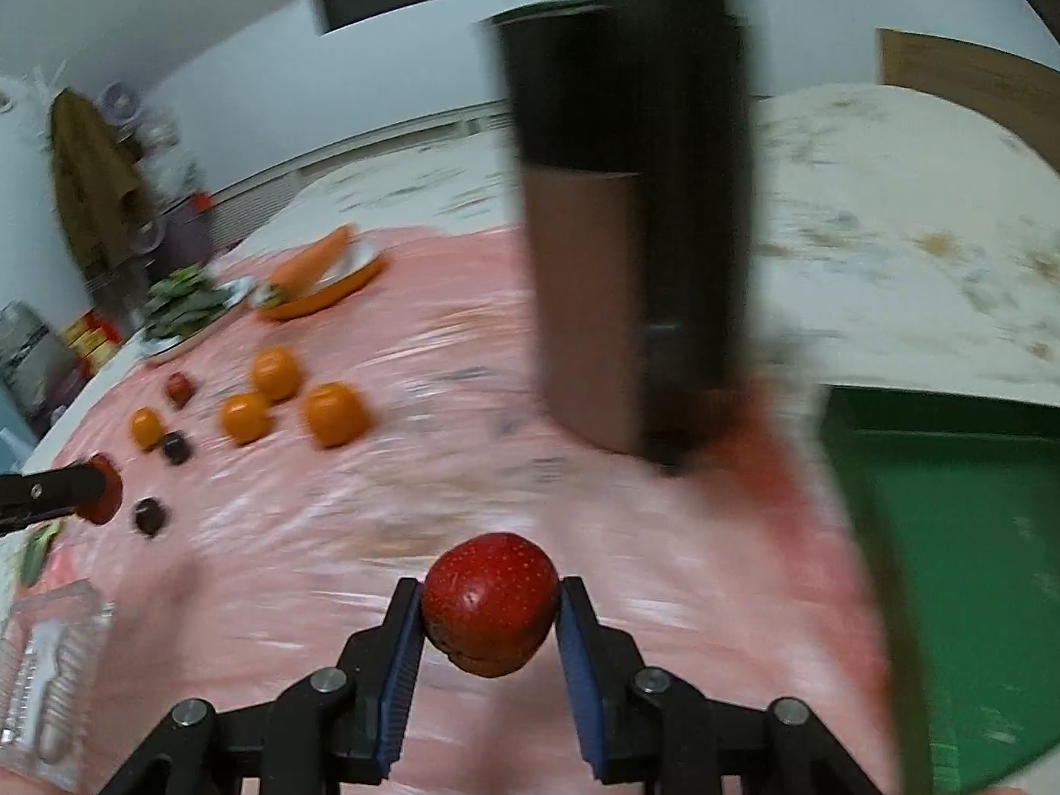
<question>What would you say the width of the red apple at 491,591 is?</question>
<answer>3.1 cm, roughly.</answer>
<question>farther from camera: the carrot at 299,272 or the orange at 338,418?</question>
<answer>The carrot is the more distant one.</answer>
<question>Give me the direct distance from the carrot at 299,272 to the red apple at 491,591.</question>
<answer>I'd say 48.8 cm.</answer>
